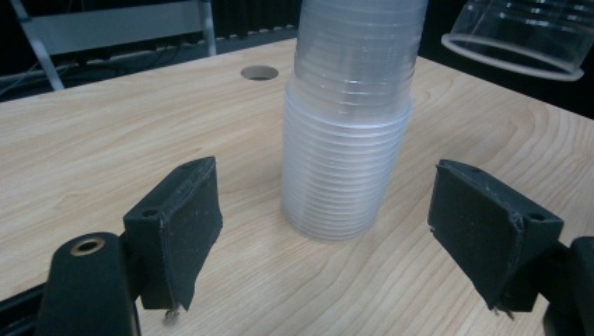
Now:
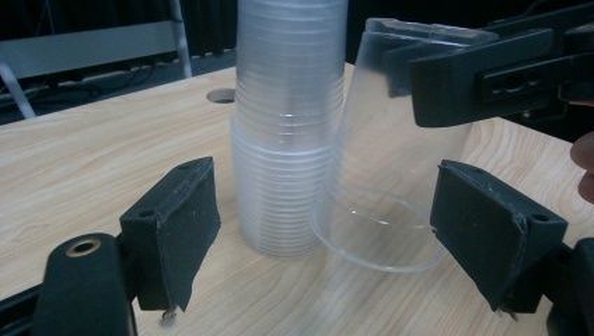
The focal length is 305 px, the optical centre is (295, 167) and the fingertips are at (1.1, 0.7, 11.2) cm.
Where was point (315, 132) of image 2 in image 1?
[383, 104]
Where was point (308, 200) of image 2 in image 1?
[365, 180]
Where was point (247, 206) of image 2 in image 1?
[294, 183]
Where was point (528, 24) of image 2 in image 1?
out of view
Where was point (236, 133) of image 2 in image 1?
[290, 99]
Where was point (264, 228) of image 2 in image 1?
[310, 208]
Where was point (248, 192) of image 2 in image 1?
[297, 167]
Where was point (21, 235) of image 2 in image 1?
[62, 203]
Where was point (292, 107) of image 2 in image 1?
[360, 72]
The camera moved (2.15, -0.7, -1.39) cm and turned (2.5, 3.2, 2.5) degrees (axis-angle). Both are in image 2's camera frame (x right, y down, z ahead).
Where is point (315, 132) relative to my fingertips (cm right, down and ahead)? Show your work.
Match in image 1: (383, 104)
Lens distortion: small
With the camera's turn undone = (383, 104) rotated by (-2.5, -3.2, -2.5) degrees = (362, 115)
Disparity in x = 362 - 315 = 47 px
Pixels from centre = 362 - 295 = 67 px
Depth = (focal length · move right - pixels from centre · move ahead) / disparity = (305 · 2.15 - 67 · (-1.39)) / 47 = (655.75 - (-93.13)) / 47 = 748.88 / 47 = 15.9 cm
Right of the camera = (x - centre x) · depth / focal length = (315 - 295) · 15.9 / 305 = 1.0 cm
Down from the camera = (y - centre y) · depth / focal length = (132 - 167) · 15.9 / 305 = -1.8 cm
Offset = (right, down, depth) - fingertips = (1.0, -1.8, 15.9) - (1.1, 0.7, 11.2) = (-0.1, -2.5, 4.7) cm
Would closing now pinch that exact spot? no
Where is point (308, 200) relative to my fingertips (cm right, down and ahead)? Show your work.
Match in image 1: (365, 180)
Lens distortion: small
With the camera's turn undone = (365, 180) rotated by (-2.5, -3.2, -2.5) degrees = (348, 190)
Disparity in x = 348 - 308 = 40 px
Pixels from centre = 348 - 295 = 53 px
Depth = (focal length · move right - pixels from centre · move ahead) / disparity = (305 · 2.15 - 53 · (-1.39)) / 40 = (655.75 - (-73.67)) / 40 = 729.42 / 40 = 18.2 cm
Right of the camera = (x - centre x) · depth / focal length = (308 - 295) · 18.2 / 305 = 0.8 cm
Down from the camera = (y - centre y) · depth / focal length = (200 - 167) · 18.2 / 305 = 2.0 cm
Offset = (right, down, depth) - fingertips = (0.8, 2.0, 18.2) - (1.1, 0.7, 11.2) = (-0.3, 1.3, 7.0) cm
Would closing now pinch that exact spot? no
